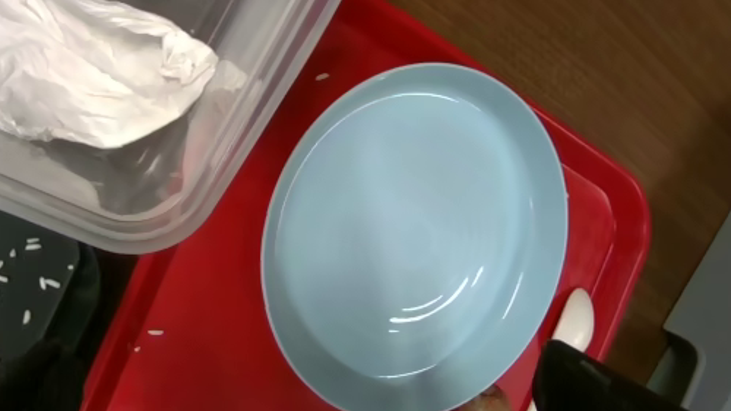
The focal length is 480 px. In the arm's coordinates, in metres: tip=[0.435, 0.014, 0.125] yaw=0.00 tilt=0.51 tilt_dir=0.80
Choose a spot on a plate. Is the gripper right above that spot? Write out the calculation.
Plate: pixel (417, 242)
Going straight down, the gripper lands at: (199, 241)
Gap right in the image ≈ 0.119 m
Gap up in the image ≈ -0.007 m
Image right, in the arm's axes = (cos(yaw), sin(yaw)) = (cos(0.00), sin(0.00)) = (1.000, 0.000)
Image up, in the arm's axes = (-sin(yaw), cos(yaw)) = (0.000, 1.000)
Move = gap right × image right + gap up × image up = 0.119 × (1.000, 0.000) + (-0.007) × (0.000, 1.000) = (0.119, -0.007) m
Goal = tip + move = (0.435, 0.014) + (0.119, -0.007) = (0.554, 0.007) m
Distance to move = √(0.119² + (-0.007)²) = 0.119 m
Lined up (within 0.02 m)? 0.119 ≥ 0.02, so no
